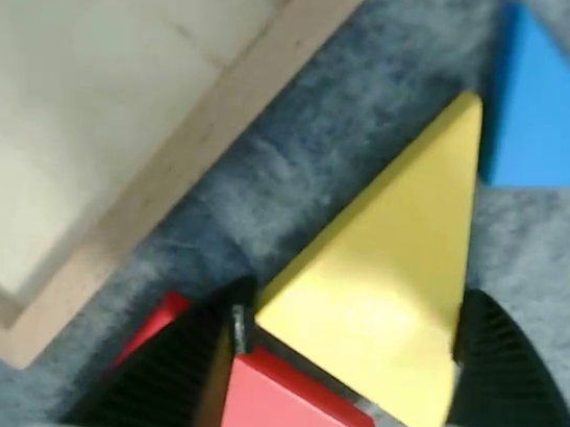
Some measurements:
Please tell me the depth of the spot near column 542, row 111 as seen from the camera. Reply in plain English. The estimated depth of the spot near column 542, row 111 from the camera is 3.5 inches.
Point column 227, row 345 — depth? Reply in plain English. The z-distance from the camera to point column 227, row 345 is 4.1 inches.
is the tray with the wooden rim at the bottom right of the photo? no, it's at the top left
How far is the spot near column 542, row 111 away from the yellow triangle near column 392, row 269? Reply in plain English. The vector from the spot near column 542, row 111 to the yellow triangle near column 392, row 269 has a length of 1.7 inches.
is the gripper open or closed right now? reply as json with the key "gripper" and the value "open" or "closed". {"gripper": "open"}
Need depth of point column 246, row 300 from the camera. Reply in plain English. The photo places point column 246, row 300 at a depth of 4.3 inches.
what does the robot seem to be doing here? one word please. grasping
